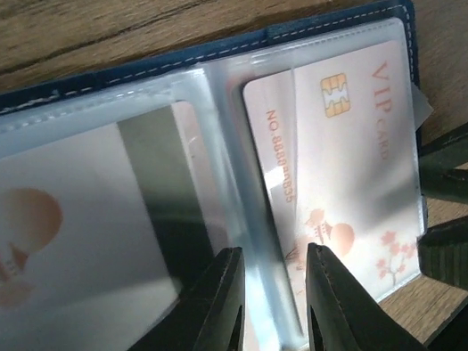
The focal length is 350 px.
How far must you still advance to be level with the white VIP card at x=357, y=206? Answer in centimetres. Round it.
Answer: 2cm
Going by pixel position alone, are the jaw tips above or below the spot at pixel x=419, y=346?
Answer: above
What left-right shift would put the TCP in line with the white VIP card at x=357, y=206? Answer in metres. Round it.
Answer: right by 0.03m
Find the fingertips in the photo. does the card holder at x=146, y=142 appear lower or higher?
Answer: higher
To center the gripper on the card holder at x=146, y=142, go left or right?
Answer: left
